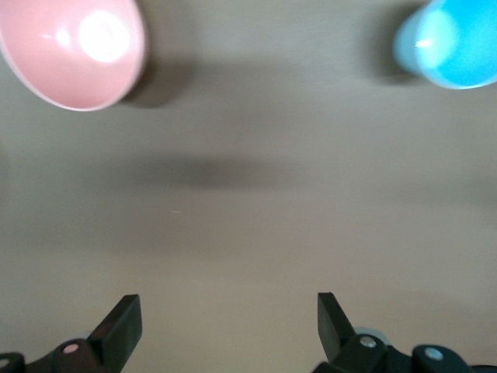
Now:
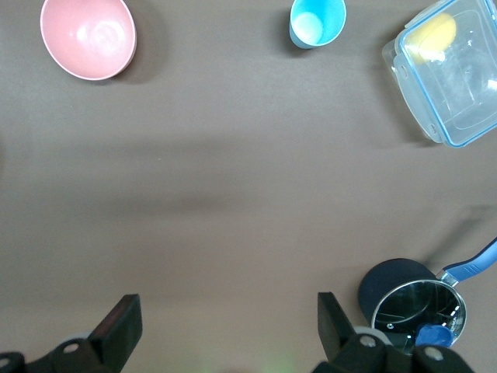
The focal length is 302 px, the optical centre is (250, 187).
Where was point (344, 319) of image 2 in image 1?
on the gripper
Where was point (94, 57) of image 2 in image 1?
[83, 70]
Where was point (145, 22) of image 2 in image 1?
[160, 18]
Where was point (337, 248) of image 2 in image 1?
[403, 343]
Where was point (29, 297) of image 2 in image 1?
[19, 342]
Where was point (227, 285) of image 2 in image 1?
[252, 363]
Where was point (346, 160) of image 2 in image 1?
[442, 240]
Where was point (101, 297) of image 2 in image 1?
hidden
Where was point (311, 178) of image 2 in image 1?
[385, 258]
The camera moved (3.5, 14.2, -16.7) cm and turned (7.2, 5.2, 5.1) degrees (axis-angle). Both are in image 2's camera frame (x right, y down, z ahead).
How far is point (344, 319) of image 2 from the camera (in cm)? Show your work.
In image 1: it moves with the camera, so can't triangulate
Depth ≈ 12.0 cm
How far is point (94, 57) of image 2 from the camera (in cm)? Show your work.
In image 1: (83, 70)
Lens distortion: small
Without the rotation = (83, 70) rotated by (-7.2, -5.2, -5.1) degrees = (44, 123)
Disparity in y = 123 - 57 = 66 px
Pixels from centre = 123 - 187 = -64 px
Depth = (focal length × move down - pixels from centre × move ahead) / disparity = (302 × 14.2 - (-64) × (-16.7)) / 66 = (4288.4 - 1068.8) / 66 = 3219.6 / 66 = 48.8 cm
